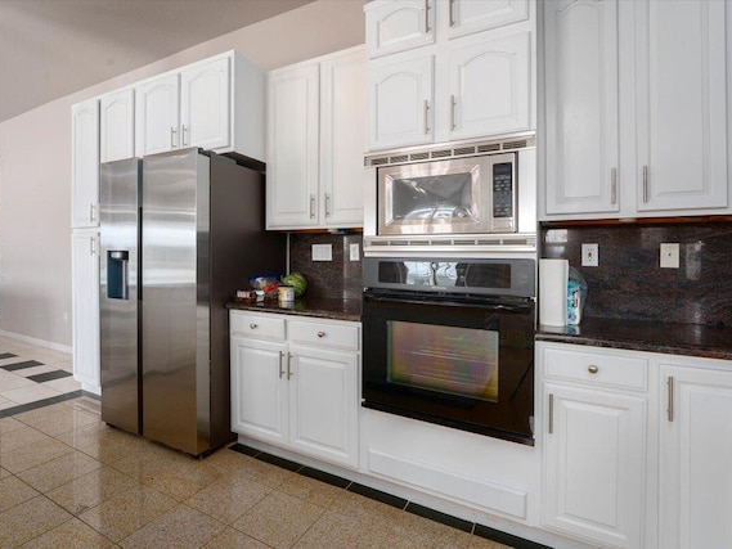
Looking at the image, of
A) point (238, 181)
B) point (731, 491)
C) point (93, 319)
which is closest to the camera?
point (731, 491)

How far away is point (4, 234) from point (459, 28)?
6.80m

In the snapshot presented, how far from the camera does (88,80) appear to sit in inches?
171

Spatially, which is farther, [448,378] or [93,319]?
[93,319]

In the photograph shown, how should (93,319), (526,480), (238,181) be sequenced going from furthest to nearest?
(93,319) → (238,181) → (526,480)

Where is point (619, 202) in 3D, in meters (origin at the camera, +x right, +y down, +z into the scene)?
(1.11, -0.32, 1.69)

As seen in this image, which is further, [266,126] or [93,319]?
[93,319]

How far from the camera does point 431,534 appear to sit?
177 centimetres

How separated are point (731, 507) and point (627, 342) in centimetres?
63

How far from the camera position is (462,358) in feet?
5.82

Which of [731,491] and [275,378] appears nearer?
[731,491]

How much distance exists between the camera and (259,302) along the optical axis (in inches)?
98.0

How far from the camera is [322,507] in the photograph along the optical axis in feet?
6.44

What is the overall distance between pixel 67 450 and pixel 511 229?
9.61ft

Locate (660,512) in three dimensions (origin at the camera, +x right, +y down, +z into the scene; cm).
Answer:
(108, 88, 141)

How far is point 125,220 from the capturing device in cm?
264

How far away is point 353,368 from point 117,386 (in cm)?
175

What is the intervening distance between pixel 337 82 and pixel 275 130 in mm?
535

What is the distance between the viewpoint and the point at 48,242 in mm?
5092

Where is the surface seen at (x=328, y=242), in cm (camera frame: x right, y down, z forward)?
(-26, -23, 284)

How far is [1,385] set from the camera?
3.79 metres

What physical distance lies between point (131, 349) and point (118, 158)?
4.85ft

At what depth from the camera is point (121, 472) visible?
2.28 metres
